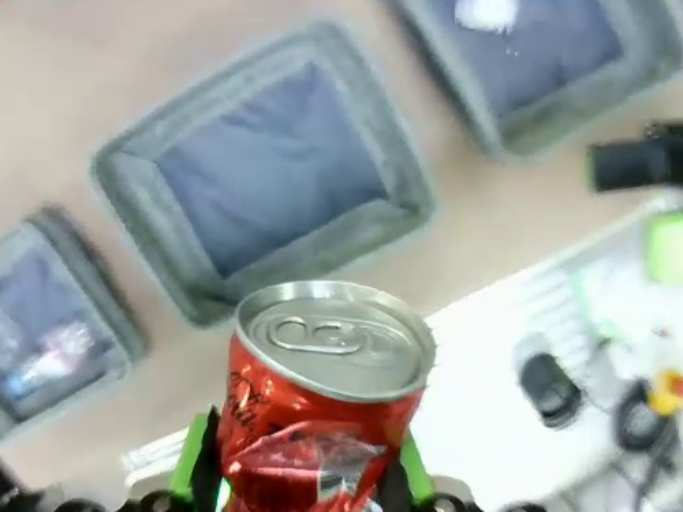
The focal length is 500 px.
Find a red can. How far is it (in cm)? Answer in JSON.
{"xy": [331, 359], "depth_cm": 11.4}
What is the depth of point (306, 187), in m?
0.508
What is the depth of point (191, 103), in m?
0.476
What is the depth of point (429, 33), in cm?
36.6
